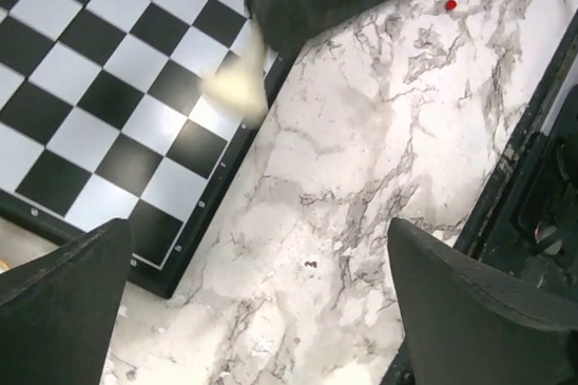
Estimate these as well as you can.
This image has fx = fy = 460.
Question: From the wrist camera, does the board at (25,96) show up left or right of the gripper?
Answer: left

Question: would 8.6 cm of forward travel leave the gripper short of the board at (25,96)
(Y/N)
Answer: Y

